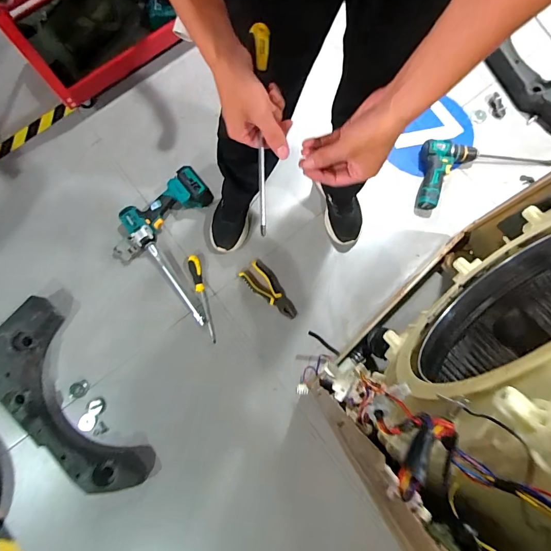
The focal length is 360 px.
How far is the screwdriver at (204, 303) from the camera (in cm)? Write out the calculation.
Edge pixels: (194, 254), (212, 343)
Actual span parallel to the image plane: about 25.3 cm
Span in the image = sqrt((212 - 194)^2 + (343 - 254)^2) = 91 px
Distance from the camera = focal length * actual span / span in the image = 360 * 25.3 / 91 = 100.1 cm
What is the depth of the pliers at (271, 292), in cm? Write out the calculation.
Edge pixels: (248, 266), (297, 315)
Actual span parallel to the image plane: about 19.4 cm
Span in the image = sqrt((297 - 248)^2 + (315 - 266)^2) = 69 px
Distance from the camera = focal length * actual span / span in the image = 360 * 19.4 / 69 = 101.2 cm
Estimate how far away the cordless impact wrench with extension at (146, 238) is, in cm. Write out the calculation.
Edge pixels: (192, 167), (186, 306)
Actual span parallel to the image plane: about 39.8 cm
Span in the image = sqrt((192 - 186)^2 + (306 - 167)^2) = 139 px
Distance from the camera = focal length * actual span / span in the image = 360 * 39.8 / 139 = 103.1 cm
